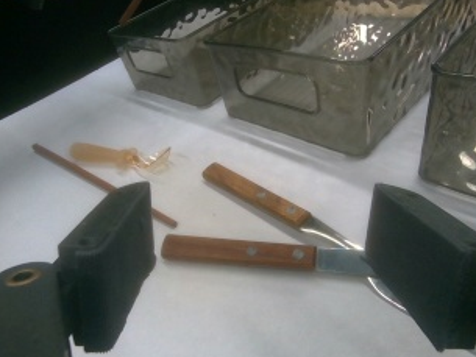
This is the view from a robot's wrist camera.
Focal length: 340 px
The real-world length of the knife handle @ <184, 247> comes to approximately 3.7 in.
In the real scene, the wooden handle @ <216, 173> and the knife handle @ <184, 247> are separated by 2.8 in, point to point.
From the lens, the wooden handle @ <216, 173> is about 10.4 in away.
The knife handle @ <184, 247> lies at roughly 8.5 in from the camera.
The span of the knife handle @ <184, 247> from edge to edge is 0.6 in.
